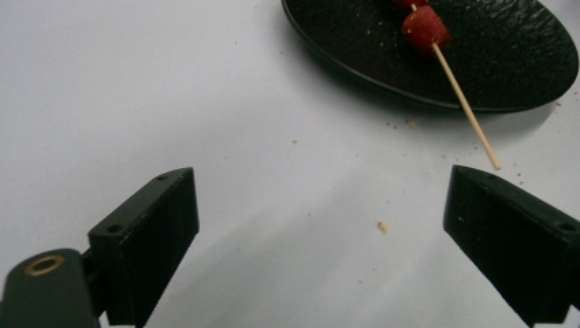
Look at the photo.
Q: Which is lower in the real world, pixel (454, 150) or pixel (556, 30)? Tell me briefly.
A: Pixel (454, 150) is lower.
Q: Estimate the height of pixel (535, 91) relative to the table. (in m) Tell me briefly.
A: It's 0.020 metres up.
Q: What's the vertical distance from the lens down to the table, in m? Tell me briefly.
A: It's 0.126 metres up.
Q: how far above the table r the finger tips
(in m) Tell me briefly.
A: The tips are 0.029 metres up.
